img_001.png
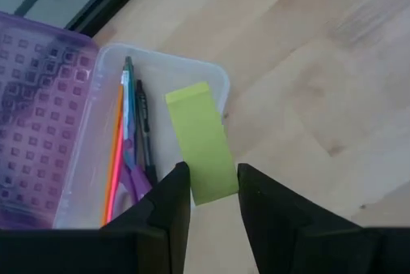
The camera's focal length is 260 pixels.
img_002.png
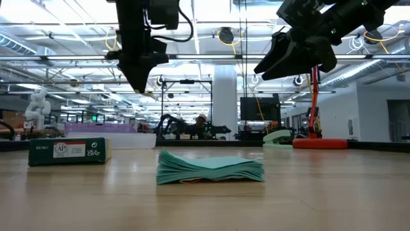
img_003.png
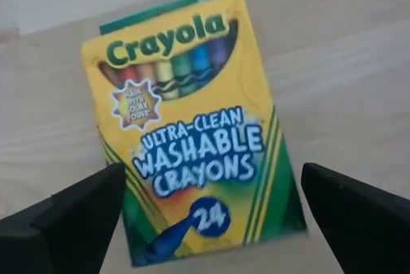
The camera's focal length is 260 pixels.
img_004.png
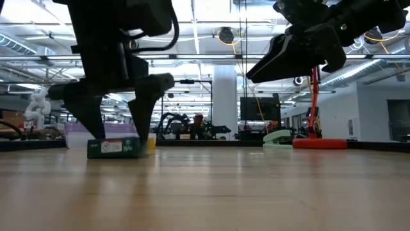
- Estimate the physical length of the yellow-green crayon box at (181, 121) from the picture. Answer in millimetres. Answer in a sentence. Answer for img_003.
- The object referred to as the yellow-green crayon box at (181, 121) is roughly 100 mm long.
